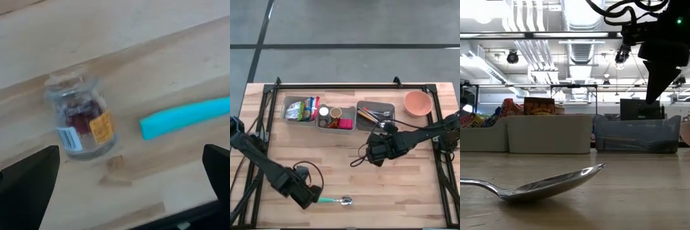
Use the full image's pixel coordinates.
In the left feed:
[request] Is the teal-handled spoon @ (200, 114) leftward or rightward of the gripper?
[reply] right
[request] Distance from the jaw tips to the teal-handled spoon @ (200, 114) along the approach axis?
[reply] 0.067 m
